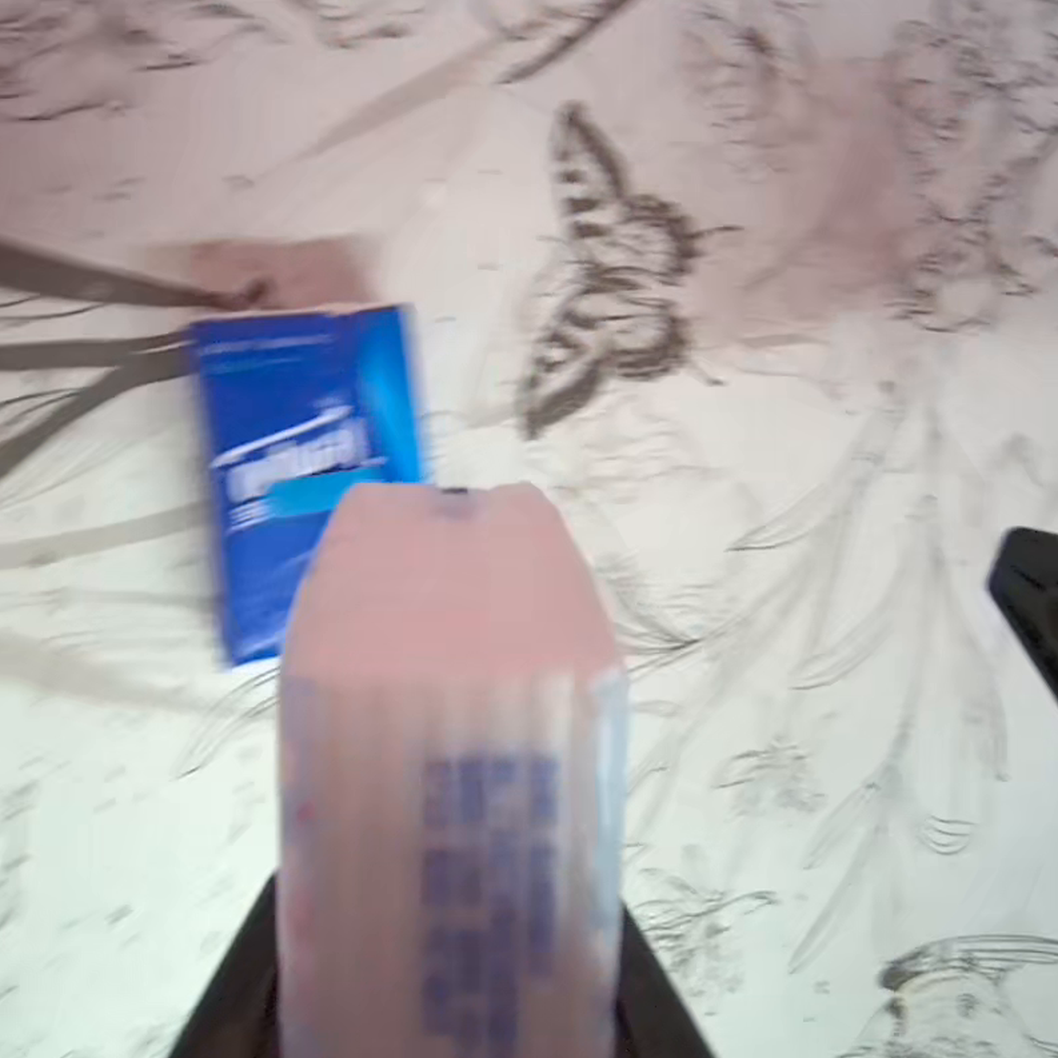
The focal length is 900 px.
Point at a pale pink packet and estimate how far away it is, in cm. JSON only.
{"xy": [450, 709], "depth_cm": 6.5}
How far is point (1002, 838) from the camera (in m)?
0.300
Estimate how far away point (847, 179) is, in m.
0.281
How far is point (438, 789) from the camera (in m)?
0.066
